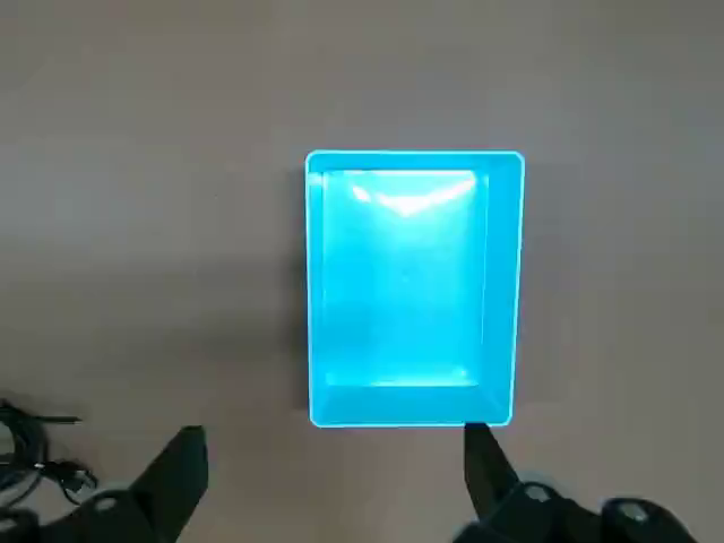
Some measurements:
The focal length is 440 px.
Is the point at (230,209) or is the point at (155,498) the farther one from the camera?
the point at (230,209)
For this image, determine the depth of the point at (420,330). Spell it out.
twenty-four inches
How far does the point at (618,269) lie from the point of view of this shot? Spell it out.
twenty-three inches
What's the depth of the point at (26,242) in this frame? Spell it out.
twenty-three inches
